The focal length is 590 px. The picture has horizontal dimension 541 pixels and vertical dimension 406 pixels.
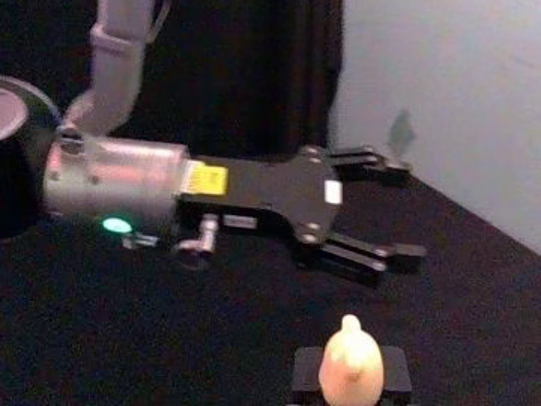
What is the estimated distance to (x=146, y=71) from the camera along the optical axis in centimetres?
94.8

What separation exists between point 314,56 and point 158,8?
2.329 ft

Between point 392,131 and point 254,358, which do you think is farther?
point 392,131

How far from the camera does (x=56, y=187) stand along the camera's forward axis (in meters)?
0.351

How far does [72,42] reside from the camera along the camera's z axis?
896mm

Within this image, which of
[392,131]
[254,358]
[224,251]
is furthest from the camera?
[392,131]

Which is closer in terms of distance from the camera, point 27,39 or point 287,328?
point 287,328

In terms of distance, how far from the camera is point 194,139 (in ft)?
3.338

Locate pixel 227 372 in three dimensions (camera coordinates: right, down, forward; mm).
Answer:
(-29, 117, 420)

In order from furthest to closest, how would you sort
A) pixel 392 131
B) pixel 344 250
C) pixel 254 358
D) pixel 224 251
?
1. pixel 392 131
2. pixel 224 251
3. pixel 254 358
4. pixel 344 250

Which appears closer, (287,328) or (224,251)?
(287,328)

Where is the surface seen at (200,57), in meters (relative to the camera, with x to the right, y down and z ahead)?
(-0.113, -0.237, 0.968)

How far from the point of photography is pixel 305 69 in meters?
0.975

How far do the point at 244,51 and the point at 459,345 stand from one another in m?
0.679

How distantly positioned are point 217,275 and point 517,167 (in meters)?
0.333

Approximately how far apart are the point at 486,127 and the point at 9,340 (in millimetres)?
509

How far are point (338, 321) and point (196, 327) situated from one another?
11.2 cm

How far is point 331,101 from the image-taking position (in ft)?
3.326

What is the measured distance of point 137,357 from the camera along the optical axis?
43.5 cm

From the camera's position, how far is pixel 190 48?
0.956 m

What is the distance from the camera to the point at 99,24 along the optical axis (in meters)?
0.283

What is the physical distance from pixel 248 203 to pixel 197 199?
3.0cm

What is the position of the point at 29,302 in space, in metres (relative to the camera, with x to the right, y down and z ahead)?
(-0.195, 0.081, 0.501)
